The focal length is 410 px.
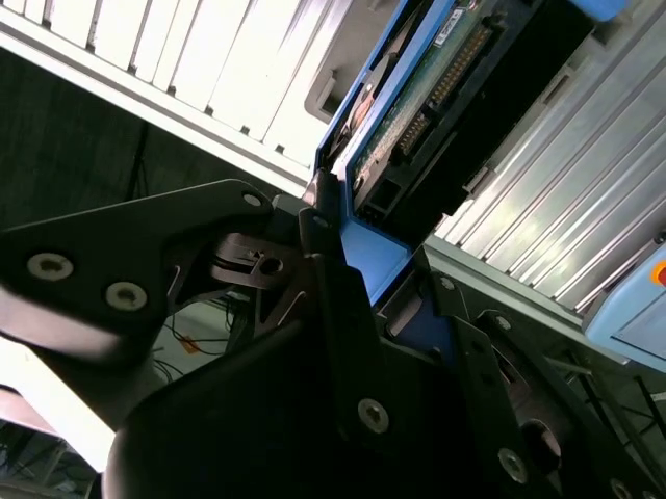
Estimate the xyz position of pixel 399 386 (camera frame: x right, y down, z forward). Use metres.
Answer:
(0.013, 0.028, 0.082)

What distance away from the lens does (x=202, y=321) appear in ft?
4.726

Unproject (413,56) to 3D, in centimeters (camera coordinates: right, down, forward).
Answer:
(2.7, -6.4, 13.7)

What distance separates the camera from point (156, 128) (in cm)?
121.6

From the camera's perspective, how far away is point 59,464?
6.311 feet

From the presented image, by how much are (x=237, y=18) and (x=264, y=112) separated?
86 mm

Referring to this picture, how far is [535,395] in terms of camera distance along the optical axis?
0.103 meters

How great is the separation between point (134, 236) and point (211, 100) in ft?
1.209

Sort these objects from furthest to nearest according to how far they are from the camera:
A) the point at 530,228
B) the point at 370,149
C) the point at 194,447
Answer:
the point at 530,228 → the point at 370,149 → the point at 194,447

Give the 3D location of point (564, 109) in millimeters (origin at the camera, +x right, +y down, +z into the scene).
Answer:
(233, -137, 409)

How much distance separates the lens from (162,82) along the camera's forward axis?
0.399 meters

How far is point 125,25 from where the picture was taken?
14.71 inches

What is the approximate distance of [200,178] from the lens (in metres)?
1.299

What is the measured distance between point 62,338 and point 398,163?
0.311ft

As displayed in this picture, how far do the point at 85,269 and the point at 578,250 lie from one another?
54.4 cm

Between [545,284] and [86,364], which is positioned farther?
[545,284]

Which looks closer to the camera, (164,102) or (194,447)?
(194,447)

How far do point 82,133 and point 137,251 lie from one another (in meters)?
1.396

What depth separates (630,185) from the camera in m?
0.450

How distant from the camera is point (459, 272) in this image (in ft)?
1.677

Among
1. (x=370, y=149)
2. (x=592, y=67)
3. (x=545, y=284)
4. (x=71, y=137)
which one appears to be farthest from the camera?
(x=71, y=137)

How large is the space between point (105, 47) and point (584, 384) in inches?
71.42

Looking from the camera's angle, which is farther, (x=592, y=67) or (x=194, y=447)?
(x=592, y=67)
